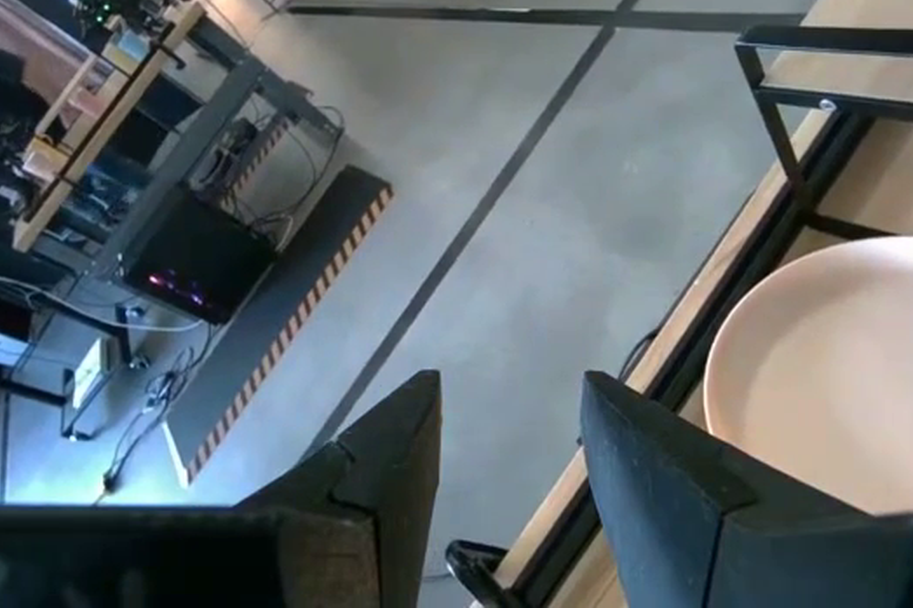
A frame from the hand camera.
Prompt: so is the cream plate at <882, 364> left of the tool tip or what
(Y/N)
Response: N

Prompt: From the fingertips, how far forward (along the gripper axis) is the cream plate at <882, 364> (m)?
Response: 0.193 metres

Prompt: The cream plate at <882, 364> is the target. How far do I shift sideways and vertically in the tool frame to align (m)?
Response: 0.228 metres to the right, 0.089 metres down

